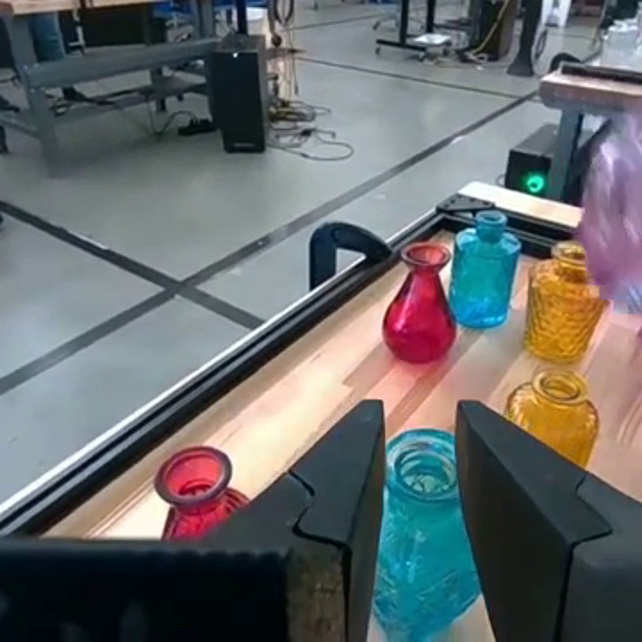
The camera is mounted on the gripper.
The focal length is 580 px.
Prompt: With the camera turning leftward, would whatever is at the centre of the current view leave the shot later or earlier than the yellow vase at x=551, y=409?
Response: Later.

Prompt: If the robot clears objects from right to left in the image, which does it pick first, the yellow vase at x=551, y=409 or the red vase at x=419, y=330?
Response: The yellow vase.

